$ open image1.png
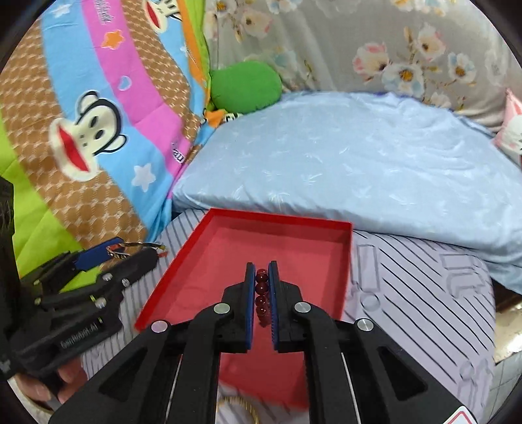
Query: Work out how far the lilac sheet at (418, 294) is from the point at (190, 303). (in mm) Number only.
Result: 335
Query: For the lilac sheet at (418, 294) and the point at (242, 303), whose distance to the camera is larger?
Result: lilac sheet at (418, 294)
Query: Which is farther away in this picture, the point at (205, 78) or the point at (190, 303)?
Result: point at (205, 78)
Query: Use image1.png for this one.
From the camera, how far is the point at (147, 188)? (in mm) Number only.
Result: 396
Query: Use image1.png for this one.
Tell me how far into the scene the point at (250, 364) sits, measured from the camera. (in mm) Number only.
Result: 200
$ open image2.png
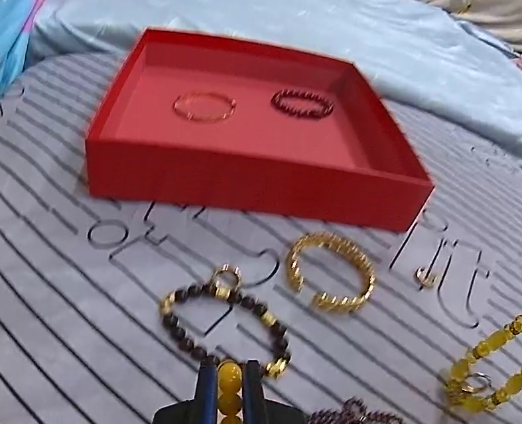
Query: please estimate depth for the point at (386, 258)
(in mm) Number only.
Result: 289
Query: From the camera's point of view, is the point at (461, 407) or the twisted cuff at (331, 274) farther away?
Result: twisted cuff at (331, 274)
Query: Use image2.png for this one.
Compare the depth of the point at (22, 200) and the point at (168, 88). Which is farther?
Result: point at (168, 88)
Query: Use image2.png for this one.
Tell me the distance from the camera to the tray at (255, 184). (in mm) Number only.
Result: 273
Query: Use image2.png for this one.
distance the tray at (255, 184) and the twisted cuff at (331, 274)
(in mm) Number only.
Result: 78
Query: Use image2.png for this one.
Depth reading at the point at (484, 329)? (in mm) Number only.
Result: 261
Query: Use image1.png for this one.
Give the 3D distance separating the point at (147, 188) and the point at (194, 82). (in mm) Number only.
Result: 460
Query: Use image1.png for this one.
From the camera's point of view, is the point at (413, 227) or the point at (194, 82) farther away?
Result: point at (194, 82)
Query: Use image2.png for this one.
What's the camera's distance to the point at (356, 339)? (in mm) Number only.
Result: 232
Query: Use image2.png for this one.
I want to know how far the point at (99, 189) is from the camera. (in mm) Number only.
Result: 263
